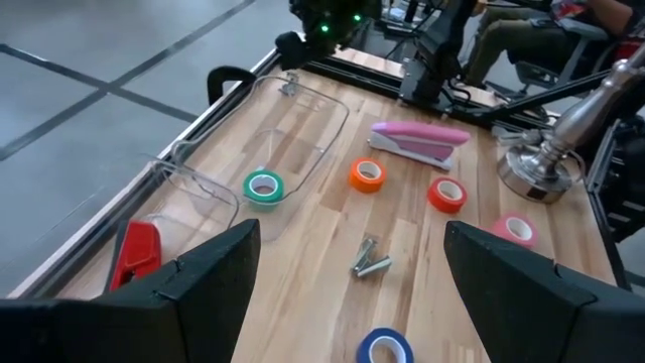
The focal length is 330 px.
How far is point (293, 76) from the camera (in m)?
0.77
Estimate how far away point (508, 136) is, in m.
0.68
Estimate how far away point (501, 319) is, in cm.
7.9
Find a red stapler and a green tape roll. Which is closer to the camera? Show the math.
Red stapler: pixel (137, 248), depth ≈ 37.6 cm
Green tape roll: pixel (263, 177), depth ≈ 50.3 cm
Comparison: 37.6 < 50.3
Closer to the camera: red stapler
